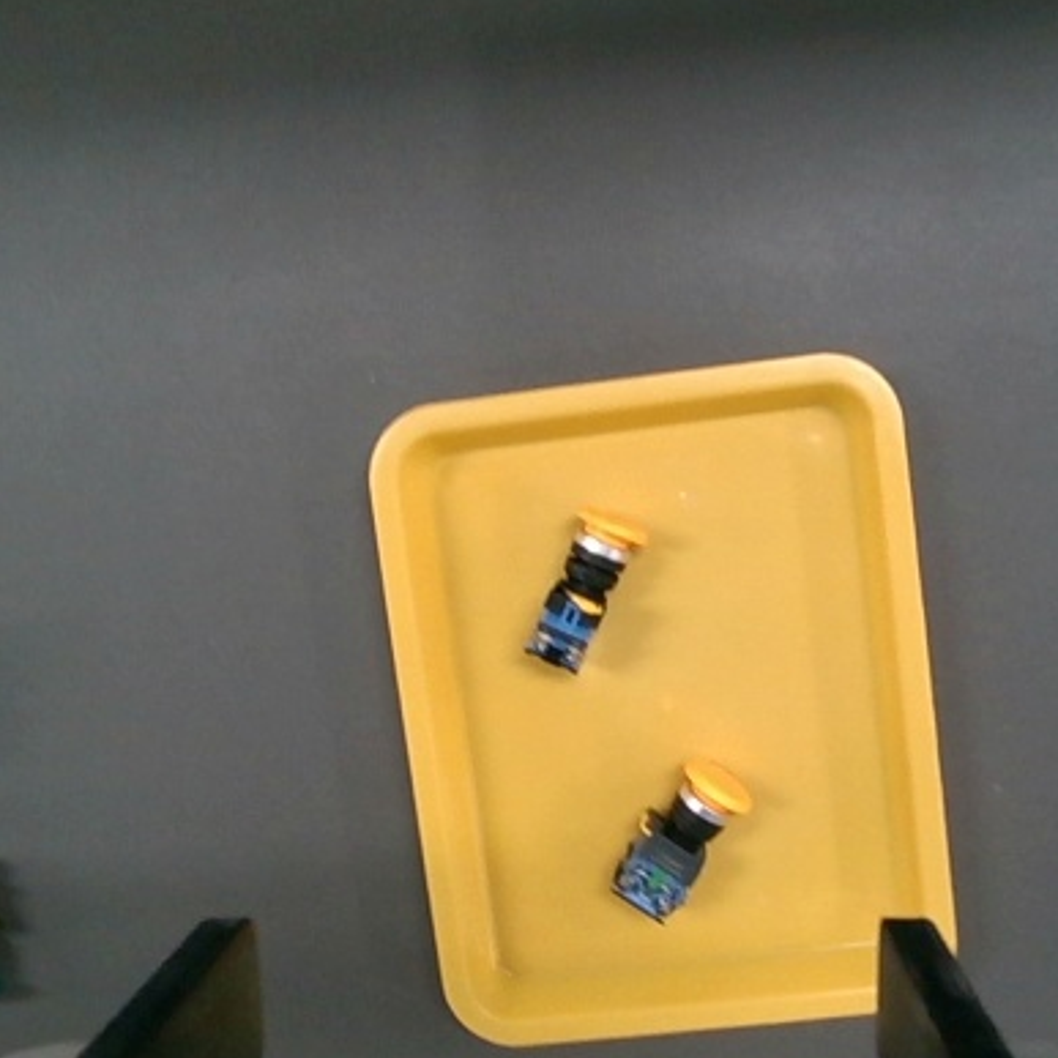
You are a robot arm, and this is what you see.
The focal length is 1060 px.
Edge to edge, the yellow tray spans 0.268 m.
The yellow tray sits 0.558 m from the camera.
